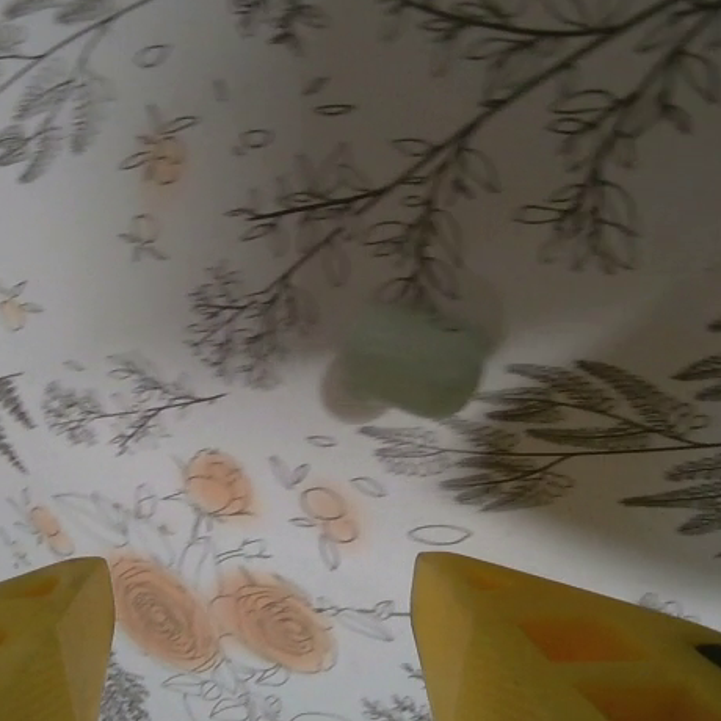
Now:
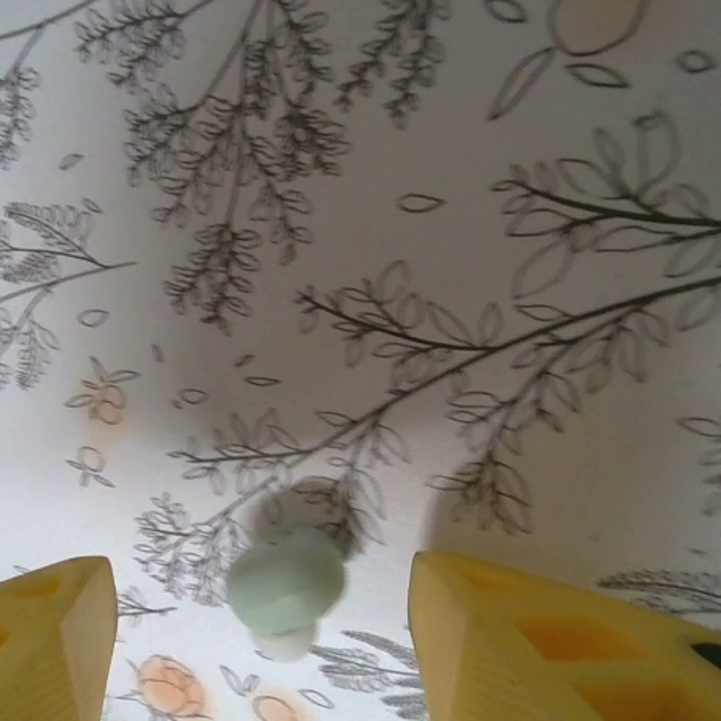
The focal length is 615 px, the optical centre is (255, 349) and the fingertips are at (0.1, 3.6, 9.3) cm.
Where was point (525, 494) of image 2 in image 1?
[633, 219]
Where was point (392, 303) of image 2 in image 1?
out of view
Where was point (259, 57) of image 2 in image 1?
out of view
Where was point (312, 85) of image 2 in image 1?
out of view
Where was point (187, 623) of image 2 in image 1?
[237, 410]
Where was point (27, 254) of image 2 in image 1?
out of view
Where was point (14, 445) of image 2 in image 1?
[66, 223]
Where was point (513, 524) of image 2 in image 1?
[613, 259]
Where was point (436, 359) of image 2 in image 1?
[542, 53]
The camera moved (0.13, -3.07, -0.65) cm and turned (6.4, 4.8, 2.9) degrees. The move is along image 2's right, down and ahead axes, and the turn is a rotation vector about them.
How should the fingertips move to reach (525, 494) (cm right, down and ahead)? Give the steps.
Match in image 1: (633, 219)
Lens distortion: small
Corrected for the turn = (633, 219) rotated by (-6.4, -4.8, -2.9) degrees = (555, 277)
Parallax in y = 277 − 494 = -217 px
Pixels from centre = 277 − 349 = -72 px
Depth = (focal length × move down − pixels from centre × move ahead) / parallax = (615 × (-3.07) − (-72) × (-0.65)) / (-217) = (-1888.05 − 46.8) / (-217) = -1934.85 / (-217) = 8.9 cm
Right of the camera = (x − centre x) × depth / focal length = (525 − 255) × 8.9 / 615 = 3.9 cm
Down from the camera = (y − centre y) × depth / focal length = (494 − 349) × 8.9 / 615 = 2.1 cm
From the fingertips = (right, down, depth) − fingertips = (3.9, 2.1, 8.9) − (0.1, 3.6, 9.3) = (3.8, -1.5, -0.4) cm
Between the fingers? maybe
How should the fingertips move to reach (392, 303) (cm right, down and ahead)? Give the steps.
Match in image 1: out of view, so can't triangulate
Depth ≈ 8.8 cm
Right of the camera = (x − centre x) × depth / focal length = (392 − 255) × 8.8 / 615 = 2.0 cm
Down from the camera = (y − centre y) × depth / focal length = (303 − 349) × 8.8 / 615 = -0.7 cm
From the fingertips = (right, down, depth) − fingertips = (2.0, -0.7, 8.8) − (0.1, 3.6, 9.3) = (1.9, -4.3, -0.5) cm
Between the fingers? no
